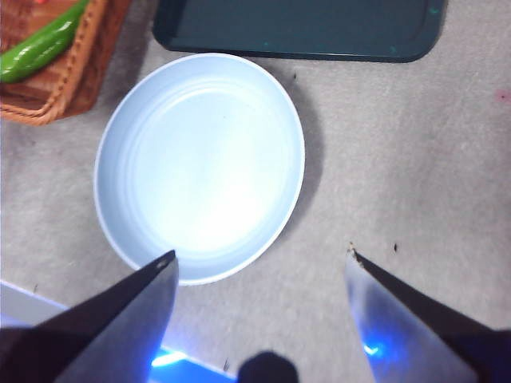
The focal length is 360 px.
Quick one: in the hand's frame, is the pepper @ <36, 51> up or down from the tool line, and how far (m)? up by 0.072 metres
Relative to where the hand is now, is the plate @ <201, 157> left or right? left
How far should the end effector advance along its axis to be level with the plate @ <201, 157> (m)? around 0.207 metres
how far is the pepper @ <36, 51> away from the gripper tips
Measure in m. around 0.383 metres
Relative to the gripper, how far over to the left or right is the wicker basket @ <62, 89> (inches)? left by 6.9 inches
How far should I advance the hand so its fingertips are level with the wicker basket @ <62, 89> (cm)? around 21.7 centimetres
